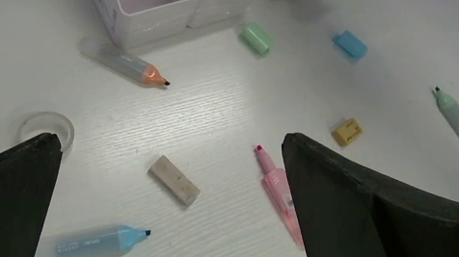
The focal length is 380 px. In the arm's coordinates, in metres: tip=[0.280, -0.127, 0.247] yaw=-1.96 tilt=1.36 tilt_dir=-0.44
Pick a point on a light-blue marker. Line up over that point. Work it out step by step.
Light-blue marker: pixel (69, 249)
Going straight down, the gripper lands at: (119, 224)
Gap right in the picture ≈ -0.041 m
Gap up in the picture ≈ -0.023 m
Picture right, in the arm's axes = (cos(yaw), sin(yaw)) = (cos(-1.96), sin(-1.96)) = (-0.379, -0.925)
Picture up, in the arm's axes = (-sin(yaw), cos(yaw)) = (0.925, -0.379)
Move = gap right * picture right + gap up * picture up = -0.041 * (-0.379, -0.925) + (-0.023) * (0.925, -0.379) = (-0.006, 0.047) m
New position = tip + move = (0.280, -0.127) + (-0.006, 0.047) = (0.274, -0.080) m
Distance to move = sqrt((-0.006)^2 + 0.047^2) = 0.047 m
Lined up before the move (within 0.02 m)? 0.047 >= 0.02, so no
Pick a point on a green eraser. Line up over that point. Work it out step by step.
Green eraser: pixel (254, 33)
Going straight down, the gripper lands at: (119, 224)
Gap right in the picture ≈ 0.146 m
Gap up in the picture ≈ 0.229 m
Picture right, in the arm's axes = (cos(yaw), sin(yaw)) = (cos(-1.96), sin(-1.96)) = (-0.379, -0.925)
Picture up, in the arm's axes = (-sin(yaw), cos(yaw)) = (0.925, -0.379)
Move = gap right * picture right + gap up * picture up = 0.146 * (-0.379, -0.925) + 0.229 * (0.925, -0.379) = (0.156, -0.222) m
New position = tip + move = (0.280, -0.127) + (0.156, -0.222) = (0.436, -0.349) m
Distance to move = sqrt(0.156^2 + (-0.222)^2) = 0.271 m
Lined up before the move (within 0.02 m)? 0.271 >= 0.02, so no
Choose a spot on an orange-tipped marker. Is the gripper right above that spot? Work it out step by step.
Orange-tipped marker: pixel (106, 54)
Going straight down, the gripper lands at: (119, 224)
Gap right in the picture ≈ -0.028 m
Gap up in the picture ≈ 0.176 m
Picture right, in the arm's axes = (cos(yaw), sin(yaw)) = (cos(-1.96), sin(-1.96)) = (-0.379, -0.925)
Picture up, in the arm's axes = (-sin(yaw), cos(yaw)) = (0.925, -0.379)
Move = gap right * picture right + gap up * picture up = -0.028 * (-0.379, -0.925) + 0.176 * (0.925, -0.379) = (0.173, -0.041) m
New position = tip + move = (0.280, -0.127) + (0.173, -0.041) = (0.453, -0.168) m
Distance to move = sqrt(0.173^2 + (-0.041)^2) = 0.178 m
Lined up (within 0.02 m)? 0.178 >= 0.02, so no
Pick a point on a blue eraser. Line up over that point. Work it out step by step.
Blue eraser: pixel (348, 42)
Going straight down, the gripper lands at: (119, 224)
Gap right in the picture ≈ 0.286 m
Gap up in the picture ≈ 0.241 m
Picture right, in the arm's axes = (cos(yaw), sin(yaw)) = (cos(-1.96), sin(-1.96)) = (-0.379, -0.925)
Picture up, in the arm's axes = (-sin(yaw), cos(yaw)) = (0.925, -0.379)
Move = gap right * picture right + gap up * picture up = 0.286 * (-0.379, -0.925) + 0.241 * (0.925, -0.379) = (0.115, -0.356) m
New position = tip + move = (0.280, -0.127) + (0.115, -0.356) = (0.395, -0.483) m
Distance to move = sqrt(0.115^2 + (-0.356)^2) = 0.374 m
Lined up before the move (within 0.02 m)? 0.374 >= 0.02, so no
